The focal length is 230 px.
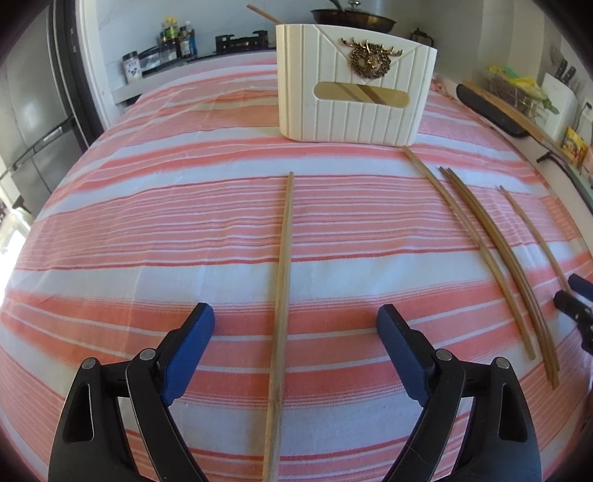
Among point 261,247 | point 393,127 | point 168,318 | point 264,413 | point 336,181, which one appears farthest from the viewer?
point 393,127

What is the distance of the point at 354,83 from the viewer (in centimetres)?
17.0

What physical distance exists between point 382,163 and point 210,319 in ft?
0.629

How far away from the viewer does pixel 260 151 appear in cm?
20.7

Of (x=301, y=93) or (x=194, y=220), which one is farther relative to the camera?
(x=301, y=93)

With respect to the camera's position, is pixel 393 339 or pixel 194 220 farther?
pixel 194 220

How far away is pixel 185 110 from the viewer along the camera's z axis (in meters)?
0.302

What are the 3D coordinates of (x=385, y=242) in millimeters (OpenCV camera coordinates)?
(58, 1, 142)

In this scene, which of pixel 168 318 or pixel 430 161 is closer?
pixel 168 318

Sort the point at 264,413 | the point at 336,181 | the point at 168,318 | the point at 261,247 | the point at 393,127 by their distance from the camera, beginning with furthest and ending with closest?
the point at 393,127, the point at 336,181, the point at 261,247, the point at 168,318, the point at 264,413

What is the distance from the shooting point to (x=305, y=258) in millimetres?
135

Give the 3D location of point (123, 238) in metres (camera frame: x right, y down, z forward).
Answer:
(-0.136, -0.003, 0.144)

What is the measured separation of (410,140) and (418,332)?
21.7 cm

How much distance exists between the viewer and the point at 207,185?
17.8cm

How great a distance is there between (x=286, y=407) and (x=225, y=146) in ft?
0.746

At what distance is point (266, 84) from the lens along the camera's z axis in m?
0.366

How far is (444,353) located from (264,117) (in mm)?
294

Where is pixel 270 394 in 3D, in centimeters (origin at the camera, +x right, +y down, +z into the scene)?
(-1.2, 7.0, 8.9)

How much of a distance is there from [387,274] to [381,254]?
0.014m

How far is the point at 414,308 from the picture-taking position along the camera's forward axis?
4.47 inches

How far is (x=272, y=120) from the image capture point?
0.254m

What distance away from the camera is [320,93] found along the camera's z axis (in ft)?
0.590

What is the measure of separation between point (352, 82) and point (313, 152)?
78 millimetres
